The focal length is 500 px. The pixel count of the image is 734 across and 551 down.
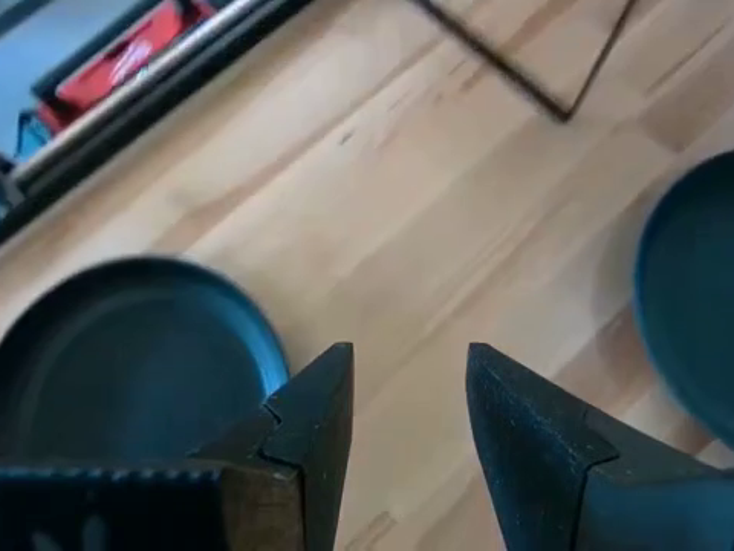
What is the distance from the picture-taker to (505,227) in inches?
13.06

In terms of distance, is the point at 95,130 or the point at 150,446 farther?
the point at 95,130

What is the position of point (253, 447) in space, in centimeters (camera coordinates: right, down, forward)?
(-1.4, 2.2, 6.2)

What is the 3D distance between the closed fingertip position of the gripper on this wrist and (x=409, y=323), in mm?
211

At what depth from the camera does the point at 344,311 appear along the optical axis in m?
0.325

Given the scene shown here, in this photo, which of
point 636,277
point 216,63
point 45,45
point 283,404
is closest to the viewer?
point 283,404

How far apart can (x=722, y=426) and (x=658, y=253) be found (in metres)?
0.104

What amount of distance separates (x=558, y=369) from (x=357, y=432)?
5.16 inches

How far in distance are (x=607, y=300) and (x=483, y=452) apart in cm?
25.8

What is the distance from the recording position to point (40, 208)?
35.5 centimetres

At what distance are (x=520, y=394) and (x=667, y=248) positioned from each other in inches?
11.07

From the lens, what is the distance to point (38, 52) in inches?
56.59

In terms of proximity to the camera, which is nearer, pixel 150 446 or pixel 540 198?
pixel 150 446

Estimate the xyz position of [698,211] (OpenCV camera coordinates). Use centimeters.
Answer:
(21.1, -4.0, 31.1)

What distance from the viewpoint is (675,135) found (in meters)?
0.340

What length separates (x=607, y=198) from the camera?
0.332 metres

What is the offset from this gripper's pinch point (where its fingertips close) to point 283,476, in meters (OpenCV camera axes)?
(-0.020, 0.000, -0.059)

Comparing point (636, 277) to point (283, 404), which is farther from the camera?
point (636, 277)

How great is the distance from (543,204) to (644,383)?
0.425ft

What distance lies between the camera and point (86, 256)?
347 millimetres

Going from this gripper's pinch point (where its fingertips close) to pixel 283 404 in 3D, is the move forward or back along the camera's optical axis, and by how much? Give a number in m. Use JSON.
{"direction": "back", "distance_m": 0.035}

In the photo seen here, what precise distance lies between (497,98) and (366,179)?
11.3 cm

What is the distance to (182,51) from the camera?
365 mm

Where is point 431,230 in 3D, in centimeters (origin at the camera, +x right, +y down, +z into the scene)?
(4.4, -3.0, 33.5)

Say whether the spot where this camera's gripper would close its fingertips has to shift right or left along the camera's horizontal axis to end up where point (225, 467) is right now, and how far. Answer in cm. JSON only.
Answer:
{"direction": "left", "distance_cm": 2.2}

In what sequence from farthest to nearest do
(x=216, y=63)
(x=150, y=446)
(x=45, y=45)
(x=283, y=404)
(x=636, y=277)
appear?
1. (x=45, y=45)
2. (x=216, y=63)
3. (x=150, y=446)
4. (x=636, y=277)
5. (x=283, y=404)

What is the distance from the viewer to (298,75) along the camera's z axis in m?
0.373
